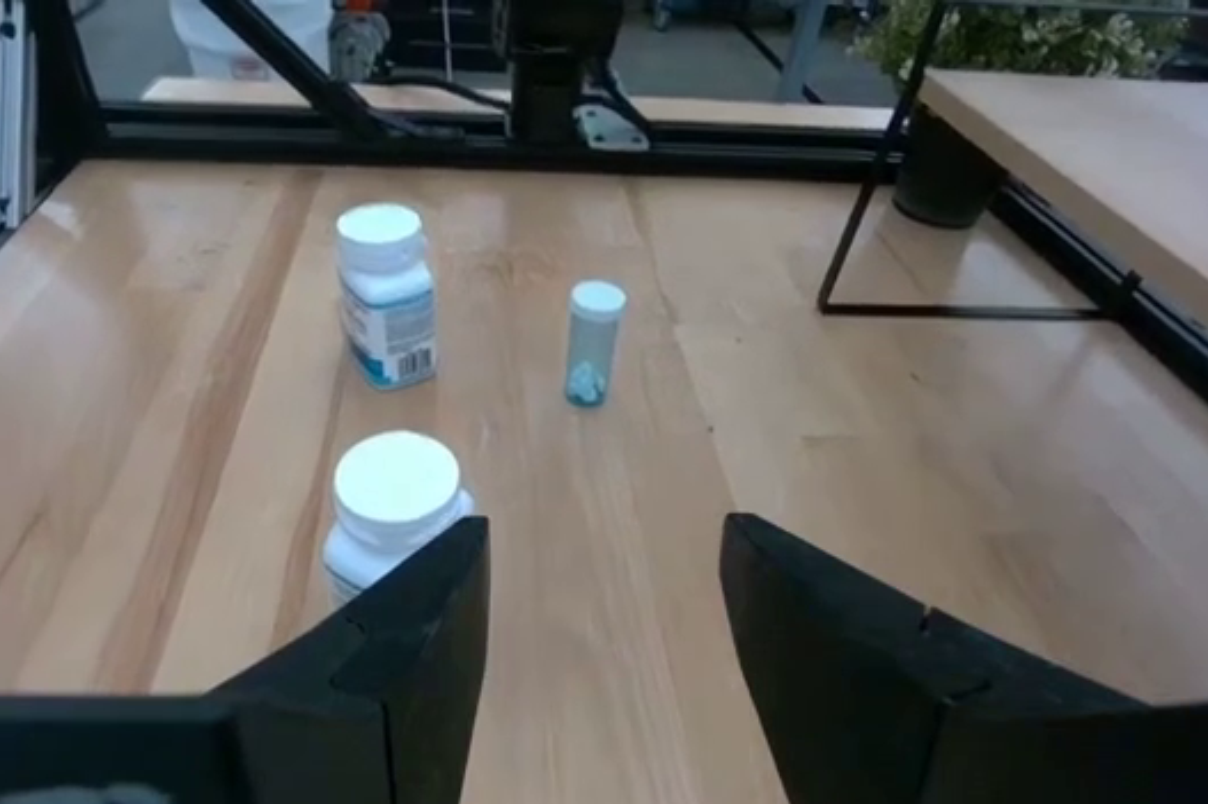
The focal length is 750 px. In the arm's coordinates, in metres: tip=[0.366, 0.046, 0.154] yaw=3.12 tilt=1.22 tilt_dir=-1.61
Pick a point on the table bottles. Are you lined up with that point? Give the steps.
Table bottles: at (397, 498)
Going straight down, the gripper lands: below the image
Gap right in the image ~ -0.049 m
Gap up in the image ~ 0.087 m
Image right, in the arm's axes = (cos(yaw), sin(yaw)) = (cos(3.12), sin(3.12)) = (-1.000, 0.022)
Image up, in the arm's axes = (-sin(yaw), cos(yaw)) = (-0.022, -1.000)
Move = gap right * image right + gap up * image up = -0.049 * (-1.000, 0.022) + 0.087 * (-0.022, -1.000) = (0.047, -0.088) m
Goal = tip + move = (0.366, 0.046) + (0.047, -0.088) = (0.413, -0.042) m
Length of the move = sqrt(0.047**2 + (-0.088)**2) = 0.100 m
Lined up (within 0.02 m)? 0.100 >= 0.02, so no
